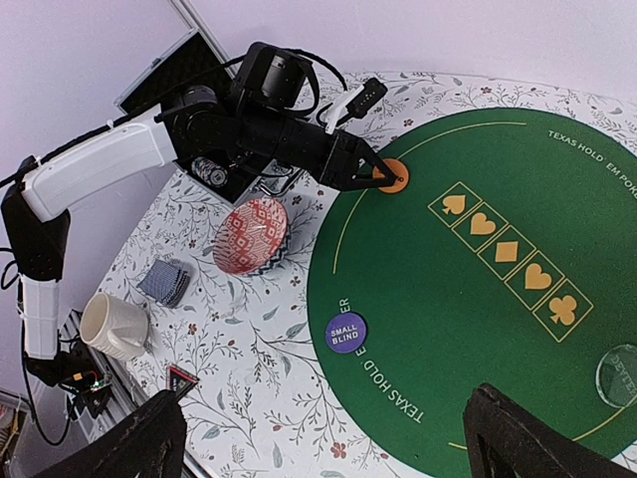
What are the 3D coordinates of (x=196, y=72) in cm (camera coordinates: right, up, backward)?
(-23.2, 31.0, -55.8)

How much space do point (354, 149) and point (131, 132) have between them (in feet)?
0.788

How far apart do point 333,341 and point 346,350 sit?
19mm

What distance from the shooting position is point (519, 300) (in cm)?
30.1

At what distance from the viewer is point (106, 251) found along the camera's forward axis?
70.4 cm

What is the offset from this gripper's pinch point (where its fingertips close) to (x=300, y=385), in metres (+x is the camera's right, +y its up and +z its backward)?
(-0.024, -0.114, -0.263)

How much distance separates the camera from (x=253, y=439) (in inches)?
13.43

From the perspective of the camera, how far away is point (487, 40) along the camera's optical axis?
42.5cm

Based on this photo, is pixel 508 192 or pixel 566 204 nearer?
pixel 566 204

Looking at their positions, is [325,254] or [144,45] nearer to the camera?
[325,254]

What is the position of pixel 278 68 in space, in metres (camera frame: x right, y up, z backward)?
(-0.043, 0.172, -0.316)

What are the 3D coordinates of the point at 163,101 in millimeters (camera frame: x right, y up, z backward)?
(-171, 148, -323)

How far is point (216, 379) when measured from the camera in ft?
1.325

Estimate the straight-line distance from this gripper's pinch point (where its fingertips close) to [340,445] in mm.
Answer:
264

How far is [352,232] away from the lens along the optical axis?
434mm

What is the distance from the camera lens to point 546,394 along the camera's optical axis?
0.243m

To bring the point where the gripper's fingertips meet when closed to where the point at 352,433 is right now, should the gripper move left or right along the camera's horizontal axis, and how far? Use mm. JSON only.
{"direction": "right", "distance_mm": 32}

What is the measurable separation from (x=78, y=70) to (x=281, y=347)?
27.19 inches

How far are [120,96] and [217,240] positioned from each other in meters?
0.324

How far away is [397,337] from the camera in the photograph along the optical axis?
33.9 centimetres

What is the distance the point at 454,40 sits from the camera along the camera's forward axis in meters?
0.460

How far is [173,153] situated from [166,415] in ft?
0.961

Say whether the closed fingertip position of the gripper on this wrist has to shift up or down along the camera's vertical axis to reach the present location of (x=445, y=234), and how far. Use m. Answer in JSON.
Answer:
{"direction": "up", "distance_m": 0.055}

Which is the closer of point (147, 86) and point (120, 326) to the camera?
point (120, 326)

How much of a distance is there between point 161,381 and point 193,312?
12.0cm

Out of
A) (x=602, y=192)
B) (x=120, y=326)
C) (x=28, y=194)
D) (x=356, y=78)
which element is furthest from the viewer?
(x=356, y=78)

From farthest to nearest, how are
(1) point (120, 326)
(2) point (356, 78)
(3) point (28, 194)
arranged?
(2) point (356, 78) > (1) point (120, 326) > (3) point (28, 194)
